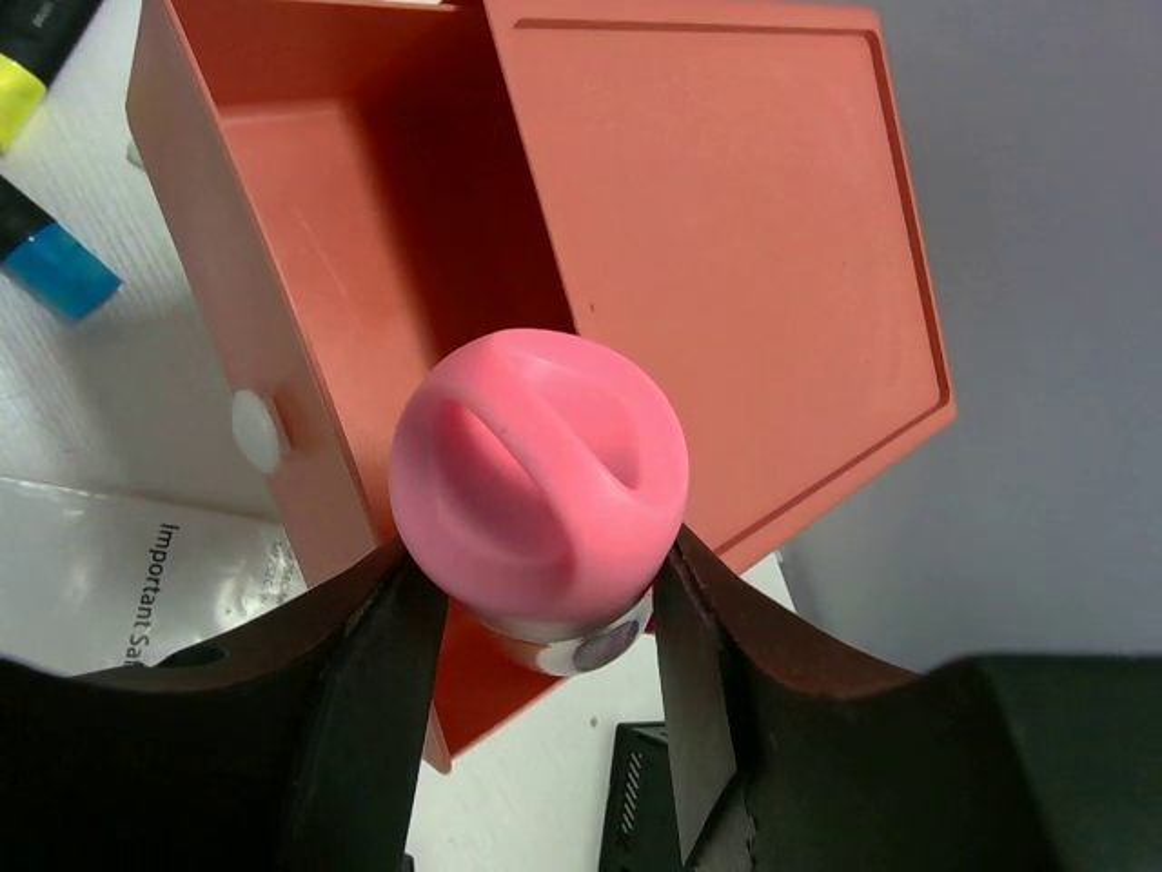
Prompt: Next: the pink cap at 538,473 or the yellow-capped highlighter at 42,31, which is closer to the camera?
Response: The pink cap

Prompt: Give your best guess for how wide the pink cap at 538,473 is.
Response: 1.8 inches

